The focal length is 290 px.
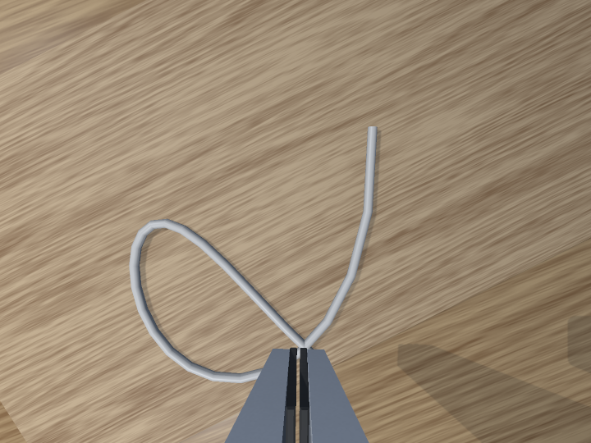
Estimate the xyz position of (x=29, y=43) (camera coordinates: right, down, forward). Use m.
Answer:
(-0.157, -0.105, 0.171)

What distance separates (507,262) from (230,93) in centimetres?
20.6

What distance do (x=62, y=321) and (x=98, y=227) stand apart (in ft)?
0.21

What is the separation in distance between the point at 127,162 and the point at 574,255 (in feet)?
0.96

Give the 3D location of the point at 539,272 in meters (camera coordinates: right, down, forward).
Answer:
(0.162, 0.034, 0.192)

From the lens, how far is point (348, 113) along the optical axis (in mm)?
177

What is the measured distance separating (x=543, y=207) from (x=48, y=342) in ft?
1.07

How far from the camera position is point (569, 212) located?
186mm

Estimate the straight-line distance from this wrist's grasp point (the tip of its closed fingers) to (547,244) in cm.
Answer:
18.7

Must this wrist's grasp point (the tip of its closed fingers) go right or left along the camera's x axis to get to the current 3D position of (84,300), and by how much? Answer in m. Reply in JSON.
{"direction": "left", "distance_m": 0.134}

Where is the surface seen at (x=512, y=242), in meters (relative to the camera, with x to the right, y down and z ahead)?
(0.141, 0.014, 0.187)

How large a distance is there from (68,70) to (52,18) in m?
0.03

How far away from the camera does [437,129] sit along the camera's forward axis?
0.589 ft

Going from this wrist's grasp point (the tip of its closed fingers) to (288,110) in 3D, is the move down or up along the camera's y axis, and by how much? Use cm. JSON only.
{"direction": "up", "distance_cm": 11.8}

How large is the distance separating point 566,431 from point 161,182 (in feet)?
1.06

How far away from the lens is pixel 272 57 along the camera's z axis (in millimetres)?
173

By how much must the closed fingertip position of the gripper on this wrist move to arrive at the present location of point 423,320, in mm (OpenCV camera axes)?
(83, 14, 86)

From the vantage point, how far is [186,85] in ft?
0.57

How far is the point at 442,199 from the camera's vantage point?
18.3 centimetres

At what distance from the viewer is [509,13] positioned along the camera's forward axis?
0.17m

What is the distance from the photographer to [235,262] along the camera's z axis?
182mm

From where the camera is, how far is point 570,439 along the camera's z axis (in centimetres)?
20.2
